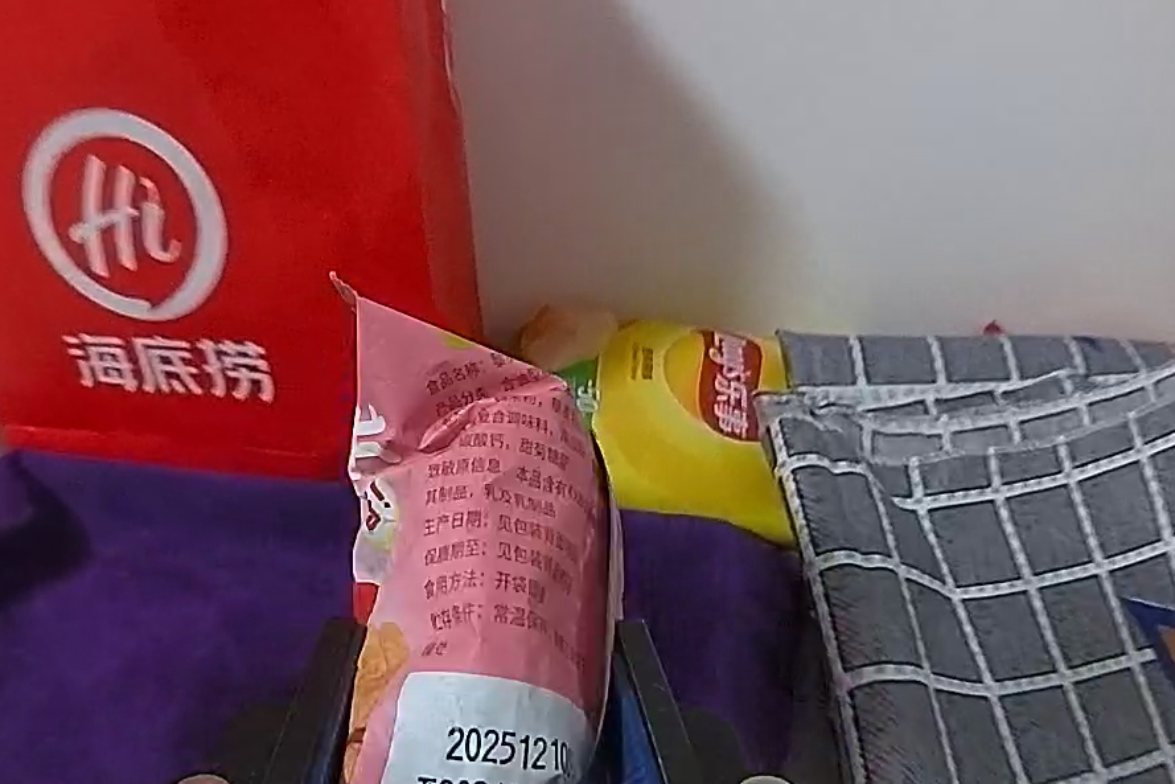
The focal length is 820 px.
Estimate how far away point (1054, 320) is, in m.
0.367
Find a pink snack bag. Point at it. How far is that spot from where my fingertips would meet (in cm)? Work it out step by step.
Where the fingertips would meet: at (490, 660), depth ≈ 12.9 cm
Pink snack bag: at (485, 558), depth ≈ 9.6 cm
Forward = object depth − fingertip depth = 9.6 − 12.9 = -3.3 cm
Right of the fingertips ≈ -0.1 cm
Down from the fingertips ≈ -2.2 cm
Total distance = √(forward² + right² + down²) = √((-3.3)² + (-0.1)² + (-2.2)²) = 4.0 cm
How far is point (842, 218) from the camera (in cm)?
35.0
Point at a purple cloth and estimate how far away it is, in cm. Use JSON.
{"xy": [74, 653], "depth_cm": 30.2}
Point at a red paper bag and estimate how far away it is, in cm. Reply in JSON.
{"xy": [155, 105], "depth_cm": 22.8}
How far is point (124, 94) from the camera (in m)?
0.225
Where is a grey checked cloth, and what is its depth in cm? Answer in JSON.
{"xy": [978, 492], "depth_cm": 29.4}
